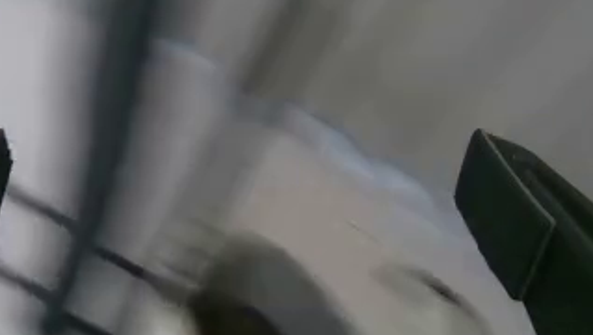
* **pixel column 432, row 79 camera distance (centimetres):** 127.5
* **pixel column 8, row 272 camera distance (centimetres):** 97.3
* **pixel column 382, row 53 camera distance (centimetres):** 126.7
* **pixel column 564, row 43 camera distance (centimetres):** 113.8
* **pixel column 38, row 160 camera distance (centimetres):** 111.7
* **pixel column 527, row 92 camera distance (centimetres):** 121.9
